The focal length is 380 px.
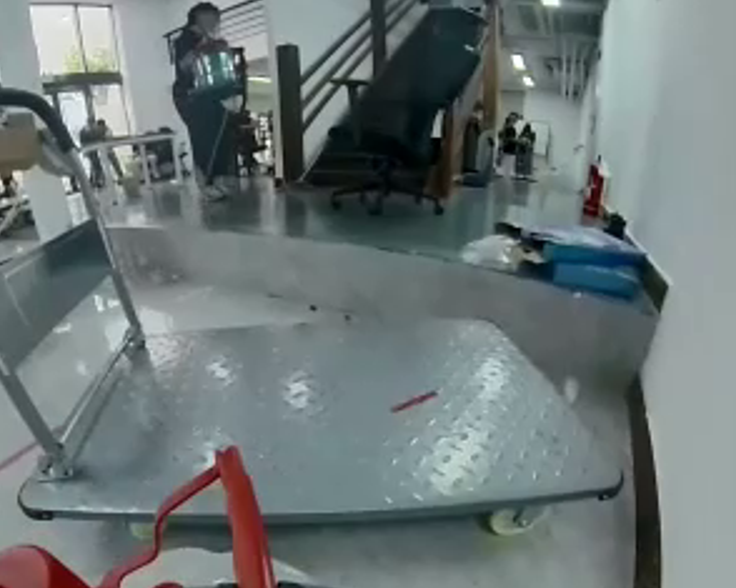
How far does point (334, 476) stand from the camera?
53.9cm

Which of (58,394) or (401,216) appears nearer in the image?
(58,394)

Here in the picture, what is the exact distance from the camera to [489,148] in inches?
168.45

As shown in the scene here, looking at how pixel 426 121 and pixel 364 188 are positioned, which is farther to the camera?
pixel 364 188

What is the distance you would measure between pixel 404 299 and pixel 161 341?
2.895ft

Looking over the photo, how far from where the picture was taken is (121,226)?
2173 mm

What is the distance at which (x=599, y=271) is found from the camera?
4.049 feet

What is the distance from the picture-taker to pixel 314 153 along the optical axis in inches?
145.45

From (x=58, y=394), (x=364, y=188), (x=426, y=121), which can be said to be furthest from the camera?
(x=364, y=188)

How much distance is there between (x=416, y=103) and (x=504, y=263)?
109.1 cm

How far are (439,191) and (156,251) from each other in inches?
84.24

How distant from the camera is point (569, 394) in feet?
3.84

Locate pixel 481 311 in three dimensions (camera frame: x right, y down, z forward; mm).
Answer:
(392, 51, 1343)

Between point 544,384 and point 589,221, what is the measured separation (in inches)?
96.12

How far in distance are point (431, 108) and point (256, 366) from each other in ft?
5.80

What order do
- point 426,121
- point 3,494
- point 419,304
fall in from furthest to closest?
point 426,121
point 419,304
point 3,494

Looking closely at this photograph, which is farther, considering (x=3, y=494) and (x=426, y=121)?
(x=426, y=121)

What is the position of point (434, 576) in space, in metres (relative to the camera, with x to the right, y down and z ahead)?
(0.144, 0.478, 0.555)

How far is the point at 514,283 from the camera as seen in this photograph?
1.27 metres

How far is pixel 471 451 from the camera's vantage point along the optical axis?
0.62 metres

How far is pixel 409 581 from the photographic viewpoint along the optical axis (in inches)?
21.30

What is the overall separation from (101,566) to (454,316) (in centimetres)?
129.2

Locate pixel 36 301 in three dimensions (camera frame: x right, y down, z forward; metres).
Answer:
(-0.535, -0.021, 0.481)
